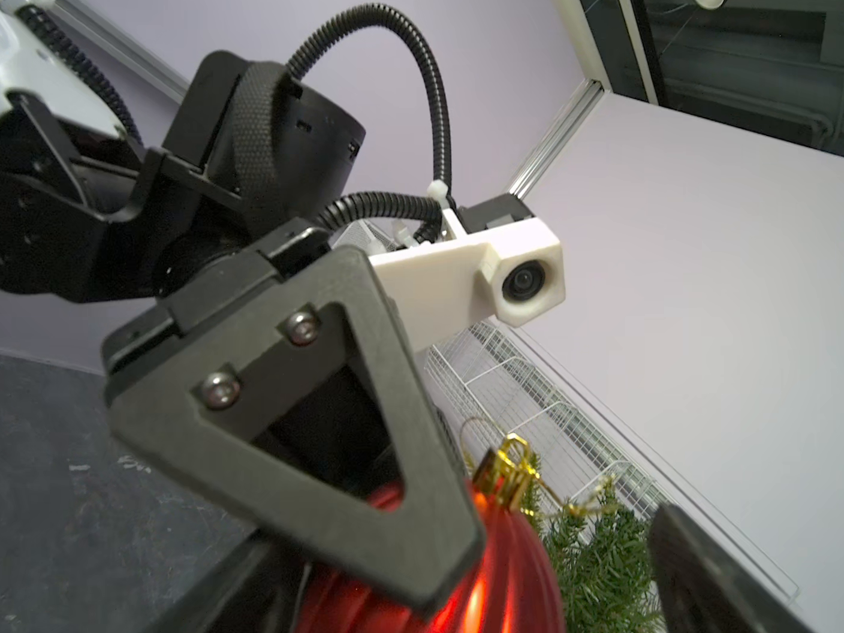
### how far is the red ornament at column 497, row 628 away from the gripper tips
approx 2.7cm

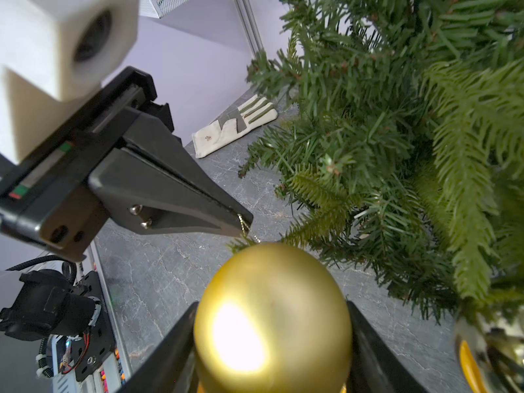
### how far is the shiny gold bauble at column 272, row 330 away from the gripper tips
approx 3.3cm

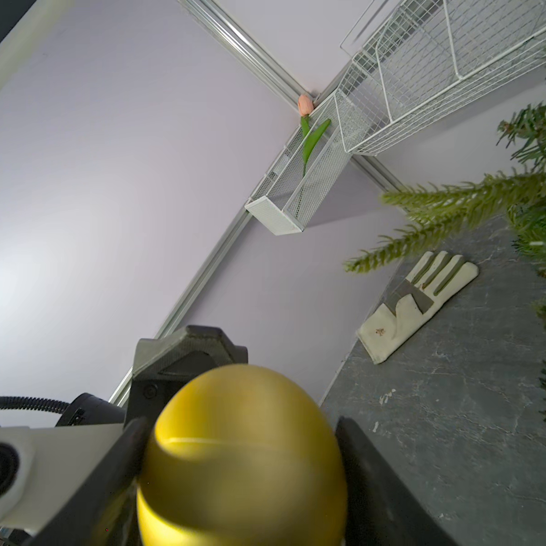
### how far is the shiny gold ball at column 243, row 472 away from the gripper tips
approx 2.8cm

